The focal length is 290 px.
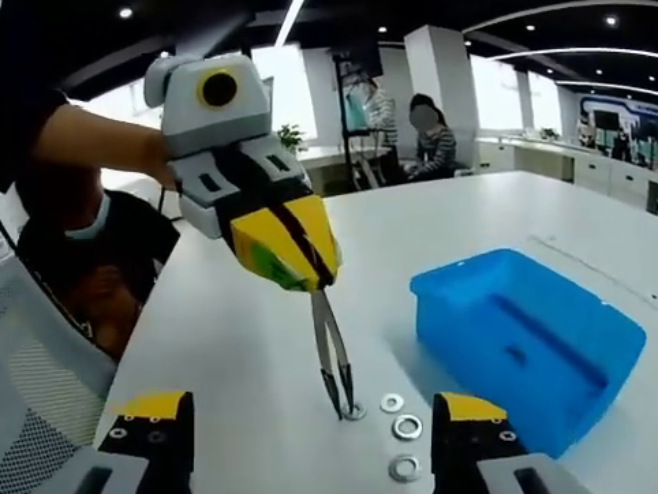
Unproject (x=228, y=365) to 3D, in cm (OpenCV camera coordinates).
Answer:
(-8.4, 9.9, 21.8)

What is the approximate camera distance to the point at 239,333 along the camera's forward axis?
0.258 m

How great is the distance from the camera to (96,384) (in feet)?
0.616

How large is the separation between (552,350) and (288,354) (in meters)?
0.223

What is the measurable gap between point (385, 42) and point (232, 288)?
490.5 cm

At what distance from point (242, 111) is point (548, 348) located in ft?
0.958

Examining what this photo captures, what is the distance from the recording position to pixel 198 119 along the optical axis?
0.157 m

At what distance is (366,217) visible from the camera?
0.541 metres

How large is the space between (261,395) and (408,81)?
16.208 ft

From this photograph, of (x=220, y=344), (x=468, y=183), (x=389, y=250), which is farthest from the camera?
(x=468, y=183)

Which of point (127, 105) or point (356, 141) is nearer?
point (356, 141)

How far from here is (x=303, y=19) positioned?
3.027 metres

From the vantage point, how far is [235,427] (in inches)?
6.19

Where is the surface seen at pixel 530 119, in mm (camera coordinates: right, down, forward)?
(4095, -2657, 4377)

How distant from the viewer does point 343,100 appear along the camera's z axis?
1.740 m

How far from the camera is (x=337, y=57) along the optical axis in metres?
1.677

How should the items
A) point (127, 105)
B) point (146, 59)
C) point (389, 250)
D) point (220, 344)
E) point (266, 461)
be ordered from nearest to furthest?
point (266, 461)
point (220, 344)
point (389, 250)
point (146, 59)
point (127, 105)

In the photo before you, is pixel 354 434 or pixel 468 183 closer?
pixel 354 434

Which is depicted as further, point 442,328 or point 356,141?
point 356,141

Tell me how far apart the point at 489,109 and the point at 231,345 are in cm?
543.7

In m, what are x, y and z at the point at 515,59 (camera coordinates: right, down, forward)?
(3.681, -3.750, 3.861)

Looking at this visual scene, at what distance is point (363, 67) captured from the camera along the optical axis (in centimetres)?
158.8

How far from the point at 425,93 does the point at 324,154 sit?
256.6 centimetres
